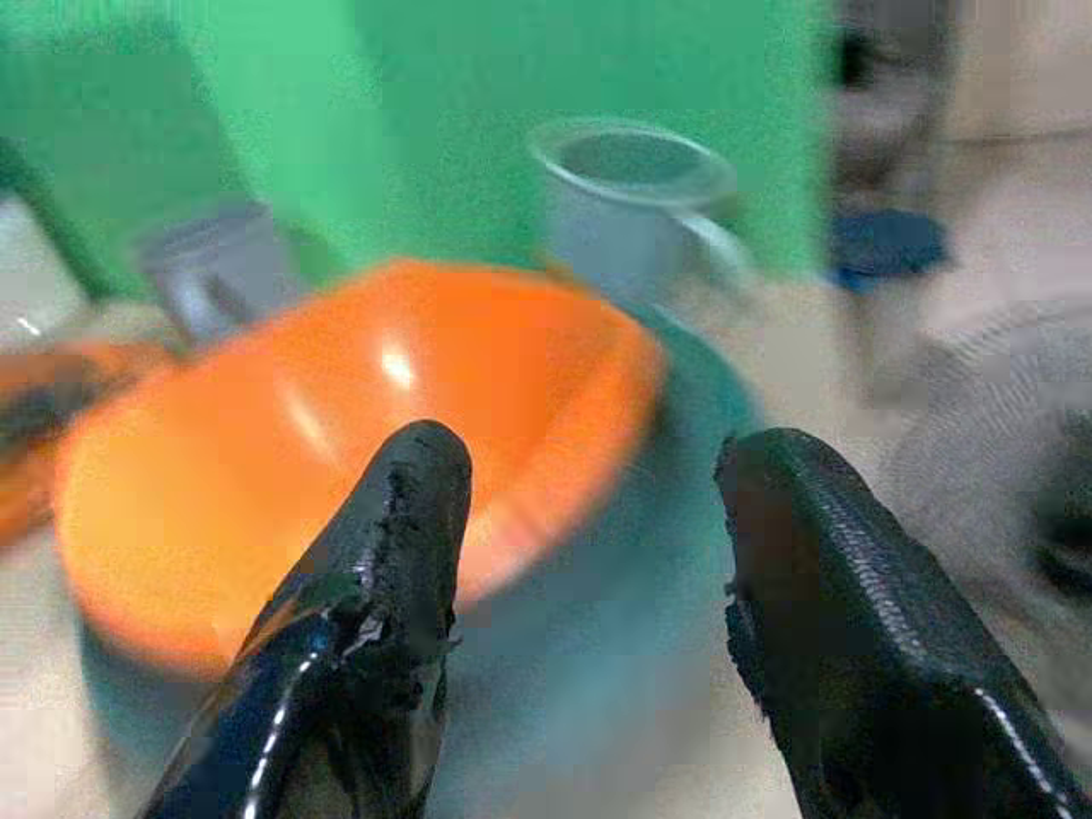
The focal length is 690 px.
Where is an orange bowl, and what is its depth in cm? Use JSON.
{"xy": [360, 429], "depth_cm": 29.4}
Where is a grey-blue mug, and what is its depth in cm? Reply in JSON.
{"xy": [640, 197], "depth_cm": 28.2}
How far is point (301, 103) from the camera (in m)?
0.393
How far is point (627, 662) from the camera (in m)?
0.169
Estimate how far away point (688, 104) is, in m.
0.330
